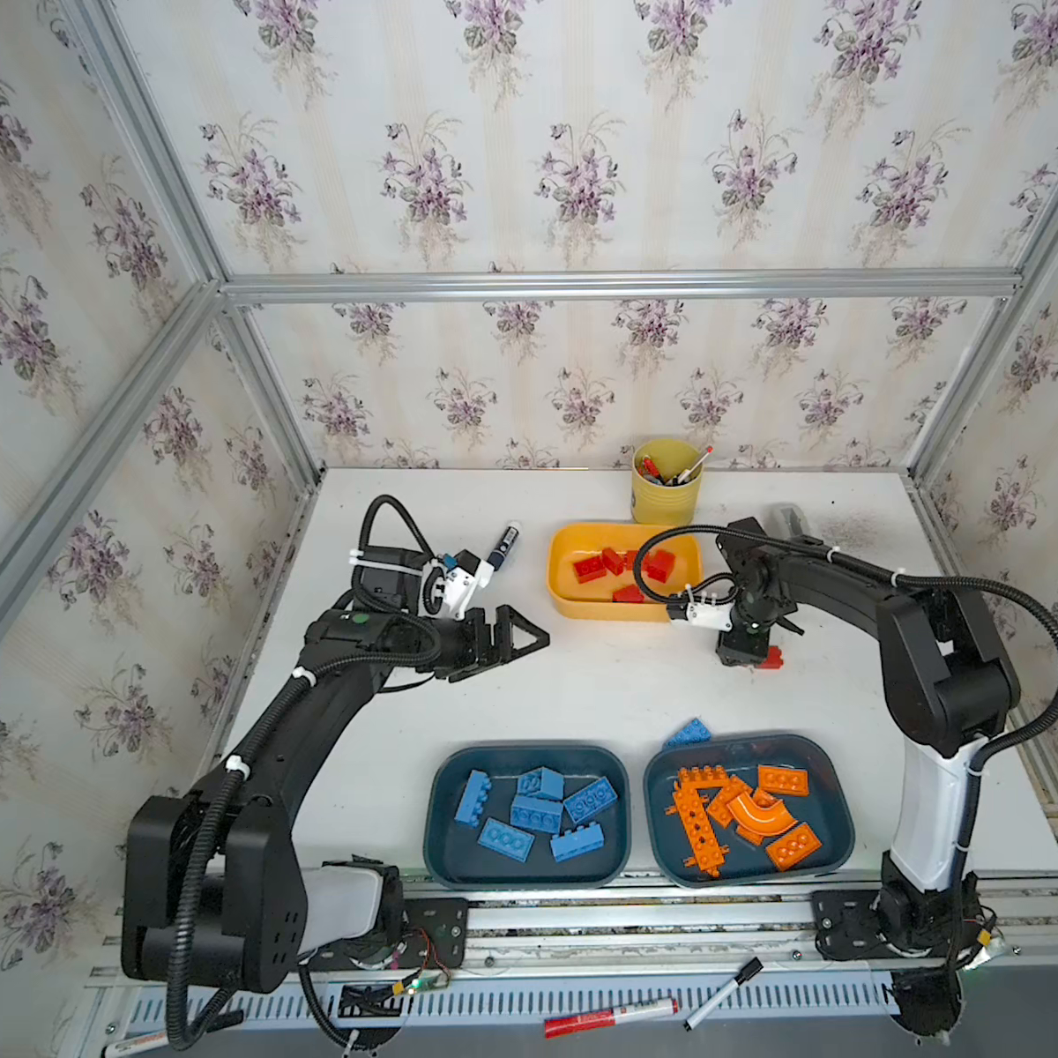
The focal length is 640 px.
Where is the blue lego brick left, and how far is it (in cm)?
(514, 843), 80.3 cm
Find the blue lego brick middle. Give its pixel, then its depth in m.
(585, 839), 0.784 m
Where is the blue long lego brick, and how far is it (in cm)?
(540, 813), 80.7 cm
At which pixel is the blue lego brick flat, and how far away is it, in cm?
(478, 786), 82.2 cm
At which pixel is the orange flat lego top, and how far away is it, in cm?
(786, 853), 79.5 cm
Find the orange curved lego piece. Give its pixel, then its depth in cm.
(752, 816), 80.9 cm
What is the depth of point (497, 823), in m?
0.815
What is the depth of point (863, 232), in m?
0.956
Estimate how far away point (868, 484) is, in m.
1.259
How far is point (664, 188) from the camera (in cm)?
90.9
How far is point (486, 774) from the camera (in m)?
0.838
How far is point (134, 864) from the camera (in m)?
0.406
